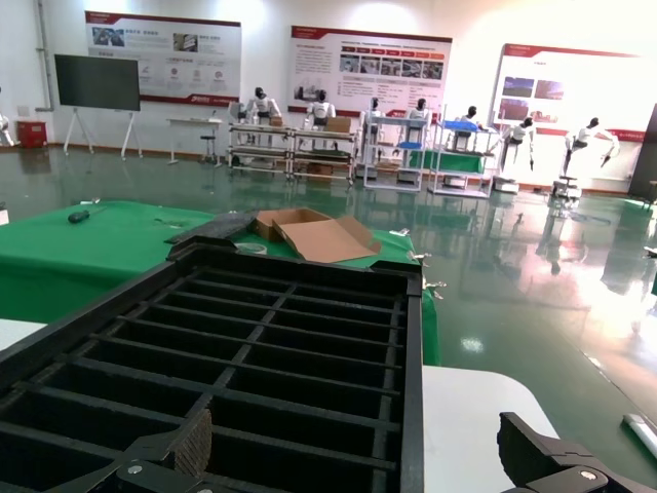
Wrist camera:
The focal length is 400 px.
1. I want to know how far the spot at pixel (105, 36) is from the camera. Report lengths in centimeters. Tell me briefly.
In camera coordinates, the spot at pixel (105, 36) has a depth of 712.6 centimeters.
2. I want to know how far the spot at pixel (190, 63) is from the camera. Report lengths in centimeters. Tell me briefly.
In camera coordinates, the spot at pixel (190, 63) has a depth of 716.9 centimeters.
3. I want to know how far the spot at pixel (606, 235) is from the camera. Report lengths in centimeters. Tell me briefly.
In camera coordinates, the spot at pixel (606, 235) has a depth of 502.3 centimeters.
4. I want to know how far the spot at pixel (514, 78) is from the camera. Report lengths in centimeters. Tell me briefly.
In camera coordinates, the spot at pixel (514, 78) has a depth of 645.2 centimeters.
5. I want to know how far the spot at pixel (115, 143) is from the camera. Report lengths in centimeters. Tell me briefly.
In camera coordinates, the spot at pixel (115, 143) has a depth of 751.4 centimeters.
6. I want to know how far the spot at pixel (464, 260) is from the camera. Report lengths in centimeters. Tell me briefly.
In camera coordinates, the spot at pixel (464, 260) has a depth of 377.6 centimeters.
